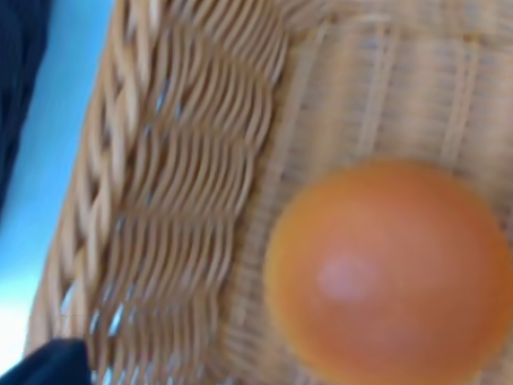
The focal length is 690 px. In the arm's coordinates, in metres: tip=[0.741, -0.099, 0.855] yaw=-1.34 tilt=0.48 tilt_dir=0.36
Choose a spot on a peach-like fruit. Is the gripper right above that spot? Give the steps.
Peach-like fruit: at (390, 279)
Going straight down, the gripper lands at: (338, 322)
Error right in the image ~ 0.013 m
Error up in the image ~ 0.011 m
Image right, in the arm's axes = (cos(yaw), sin(yaw)) = (cos(-1.34), sin(-1.34)) = (0.229, -0.973)
Image up, in the arm's axes = (-sin(yaw), cos(yaw)) = (0.973, 0.229)
Move = error right * image right + error up * image up = 0.013 * (0.229, -0.973) + 0.011 * (0.973, 0.229) = (0.014, -0.010) m
Target = tip + move = (0.741, -0.099) + (0.014, -0.010) = (0.755, -0.109) m
Length of the move = sqrt(0.014**2 + (-0.010)**2) = 0.017 m
Lined up (within 0.02 m)? 0.017 < 0.02, so yes
